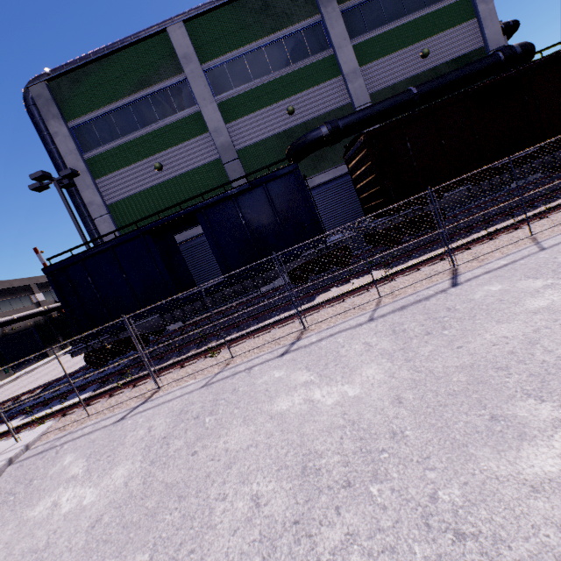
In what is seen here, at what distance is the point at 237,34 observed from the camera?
15.2m

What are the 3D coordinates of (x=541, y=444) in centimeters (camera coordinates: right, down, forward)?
(246, 155, 265)

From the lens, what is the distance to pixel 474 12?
15.4 meters

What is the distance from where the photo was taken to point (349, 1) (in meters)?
15.2

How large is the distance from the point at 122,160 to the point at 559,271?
18.8 metres

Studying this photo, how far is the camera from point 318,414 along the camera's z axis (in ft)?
14.3

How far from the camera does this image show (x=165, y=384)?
742 centimetres

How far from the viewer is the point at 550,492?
2275 mm

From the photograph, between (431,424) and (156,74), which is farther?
(156,74)

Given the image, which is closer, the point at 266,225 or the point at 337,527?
the point at 337,527

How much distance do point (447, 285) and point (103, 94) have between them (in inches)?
753

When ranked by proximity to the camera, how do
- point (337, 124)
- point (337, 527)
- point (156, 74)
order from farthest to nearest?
point (156, 74) → point (337, 124) → point (337, 527)

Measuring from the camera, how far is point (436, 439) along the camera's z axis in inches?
124

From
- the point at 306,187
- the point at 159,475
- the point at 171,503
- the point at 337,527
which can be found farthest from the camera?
the point at 306,187

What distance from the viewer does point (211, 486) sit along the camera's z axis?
3.82 m

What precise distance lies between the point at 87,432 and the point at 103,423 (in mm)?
375

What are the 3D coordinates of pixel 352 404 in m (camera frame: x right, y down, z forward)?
(1.10, 1.89, 4.27)

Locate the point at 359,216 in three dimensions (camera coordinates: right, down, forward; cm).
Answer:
(475, -381, 1681)

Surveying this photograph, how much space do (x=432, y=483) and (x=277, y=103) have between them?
57.8 ft

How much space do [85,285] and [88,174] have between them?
782 centimetres

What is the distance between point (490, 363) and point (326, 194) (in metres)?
14.1

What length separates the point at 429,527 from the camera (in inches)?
93.7
